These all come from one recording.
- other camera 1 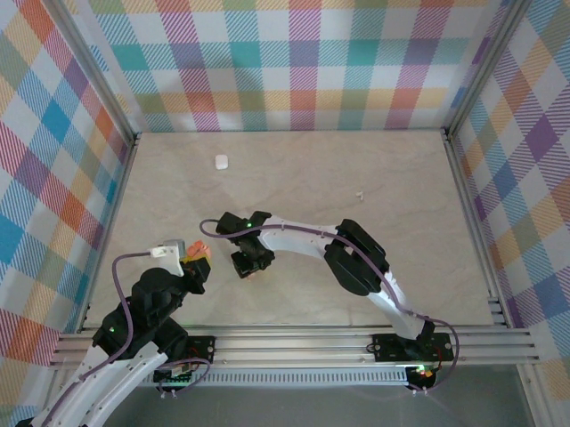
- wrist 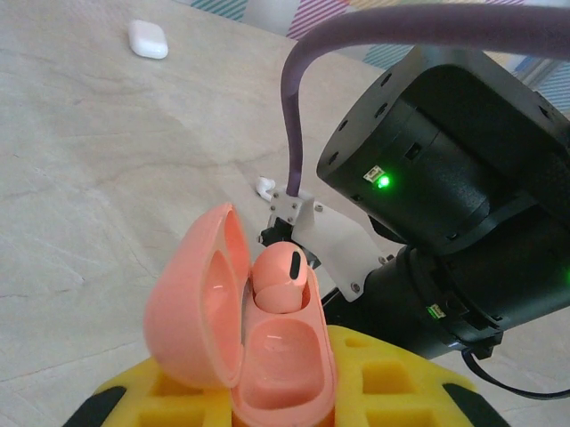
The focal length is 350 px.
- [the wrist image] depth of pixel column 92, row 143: 0.322 m
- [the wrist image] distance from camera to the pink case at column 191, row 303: 0.055 m
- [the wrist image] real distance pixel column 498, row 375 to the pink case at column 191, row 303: 0.401 m
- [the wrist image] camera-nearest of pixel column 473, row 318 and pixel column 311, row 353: pixel column 311, row 353
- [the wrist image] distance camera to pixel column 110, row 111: 0.354 m
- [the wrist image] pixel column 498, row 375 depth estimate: 0.346 m
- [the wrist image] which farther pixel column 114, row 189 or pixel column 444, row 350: pixel column 114, row 189
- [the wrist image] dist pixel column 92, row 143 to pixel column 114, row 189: 0.056 m
